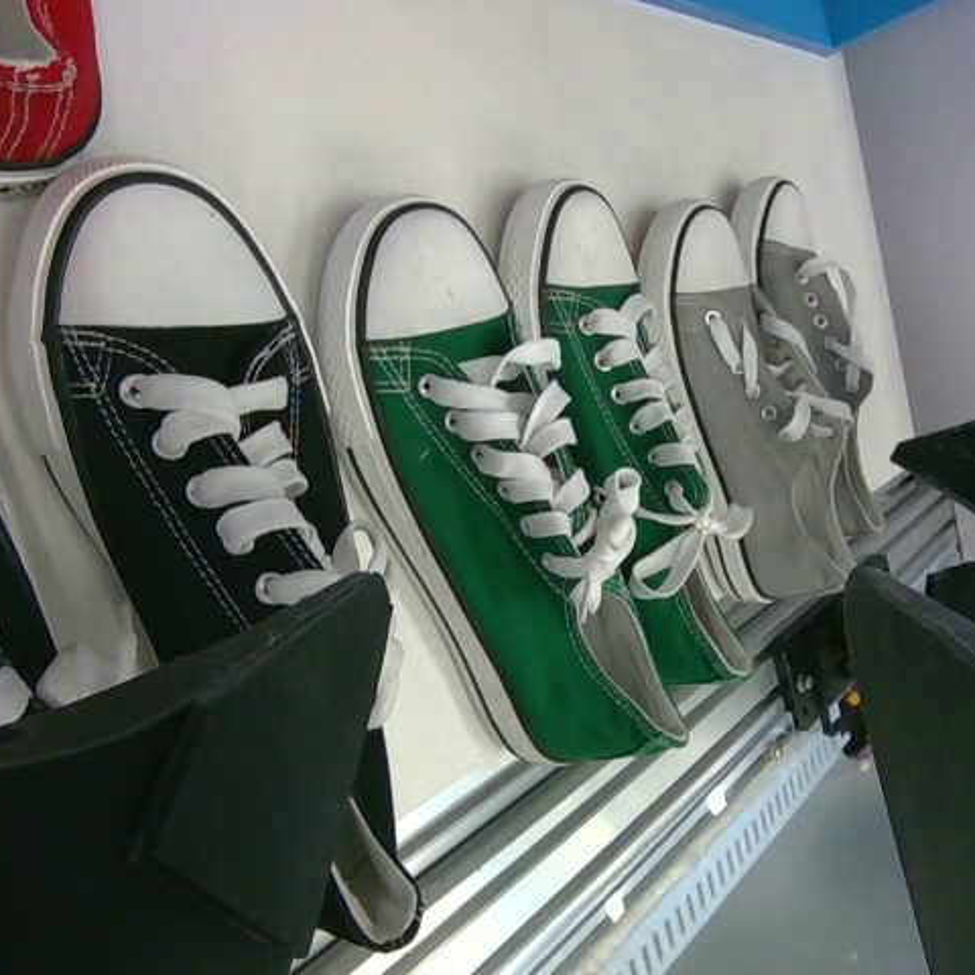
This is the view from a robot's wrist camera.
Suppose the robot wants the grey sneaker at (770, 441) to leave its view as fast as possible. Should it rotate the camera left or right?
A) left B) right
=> A
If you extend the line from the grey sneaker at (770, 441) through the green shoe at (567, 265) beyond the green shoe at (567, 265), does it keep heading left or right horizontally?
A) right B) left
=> B
